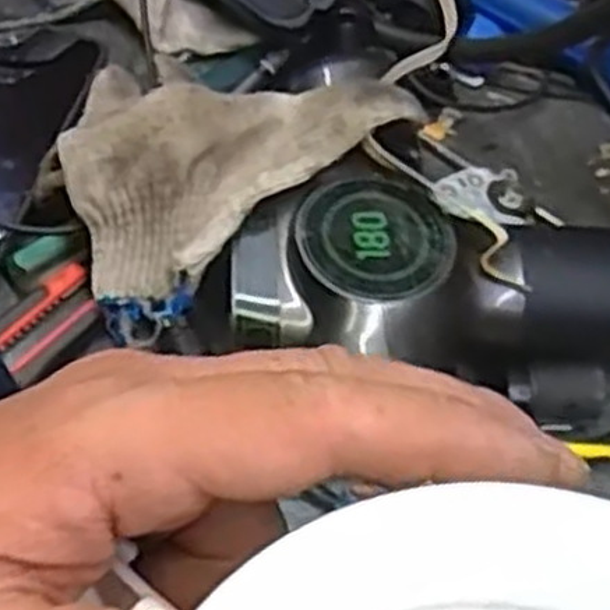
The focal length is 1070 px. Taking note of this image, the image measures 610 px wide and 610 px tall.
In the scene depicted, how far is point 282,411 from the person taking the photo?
208 millimetres

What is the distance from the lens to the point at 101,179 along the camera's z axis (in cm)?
41.2

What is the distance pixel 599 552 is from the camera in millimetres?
186

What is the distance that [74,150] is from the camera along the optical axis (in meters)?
0.414

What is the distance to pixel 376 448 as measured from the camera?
21.1 centimetres

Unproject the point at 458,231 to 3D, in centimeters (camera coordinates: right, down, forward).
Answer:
(5.7, -2.9, 41.2)

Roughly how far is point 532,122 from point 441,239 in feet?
0.525

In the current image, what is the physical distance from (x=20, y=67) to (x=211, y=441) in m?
0.351

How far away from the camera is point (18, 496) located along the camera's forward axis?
20.0cm

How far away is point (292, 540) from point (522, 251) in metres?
0.238

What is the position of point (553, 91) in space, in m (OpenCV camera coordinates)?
(0.125, -0.109, 0.549)

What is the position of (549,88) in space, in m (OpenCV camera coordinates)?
(0.123, -0.111, 0.549)

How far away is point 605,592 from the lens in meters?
0.183

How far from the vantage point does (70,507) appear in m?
0.202

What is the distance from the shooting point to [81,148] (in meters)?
0.414
